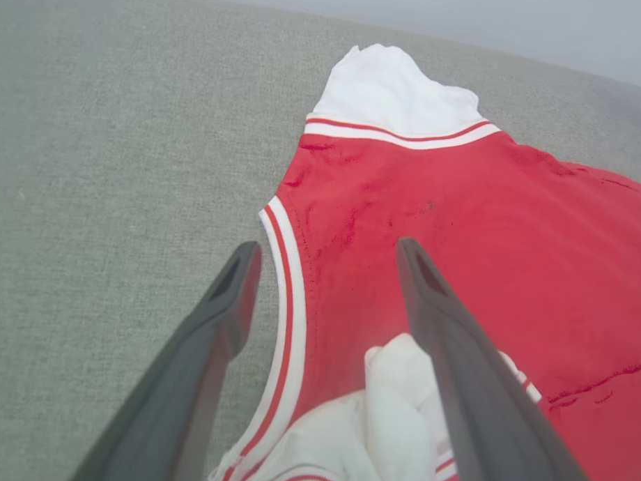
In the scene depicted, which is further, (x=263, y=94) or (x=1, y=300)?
(x=263, y=94)

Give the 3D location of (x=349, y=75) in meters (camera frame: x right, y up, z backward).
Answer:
(0.025, 0.143, -0.289)

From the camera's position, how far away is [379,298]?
8.22 inches

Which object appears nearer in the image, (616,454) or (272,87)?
(616,454)

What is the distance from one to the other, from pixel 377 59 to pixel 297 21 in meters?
0.110

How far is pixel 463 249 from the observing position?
232 millimetres

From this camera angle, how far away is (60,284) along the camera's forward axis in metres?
0.191

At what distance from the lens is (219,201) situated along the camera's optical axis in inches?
8.87

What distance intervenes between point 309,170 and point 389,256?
0.081 metres

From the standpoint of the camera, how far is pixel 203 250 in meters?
0.209

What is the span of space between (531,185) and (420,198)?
105mm

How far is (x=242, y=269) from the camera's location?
0.302ft

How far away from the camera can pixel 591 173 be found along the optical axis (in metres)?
0.290

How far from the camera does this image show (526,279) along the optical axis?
0.230m

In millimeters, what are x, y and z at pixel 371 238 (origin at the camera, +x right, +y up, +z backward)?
(33, 2, -224)

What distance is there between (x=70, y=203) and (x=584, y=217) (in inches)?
14.67

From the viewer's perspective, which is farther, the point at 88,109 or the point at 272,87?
the point at 272,87

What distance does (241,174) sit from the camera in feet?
0.777

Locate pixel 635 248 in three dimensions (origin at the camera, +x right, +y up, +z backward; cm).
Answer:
(25.8, -0.7, -25.8)

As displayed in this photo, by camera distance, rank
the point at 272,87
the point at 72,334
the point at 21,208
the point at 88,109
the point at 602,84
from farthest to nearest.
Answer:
1. the point at 602,84
2. the point at 272,87
3. the point at 88,109
4. the point at 21,208
5. the point at 72,334

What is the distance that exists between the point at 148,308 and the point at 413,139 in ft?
0.708

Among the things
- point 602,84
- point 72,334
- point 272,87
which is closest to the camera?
point 72,334

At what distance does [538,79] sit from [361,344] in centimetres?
37.1
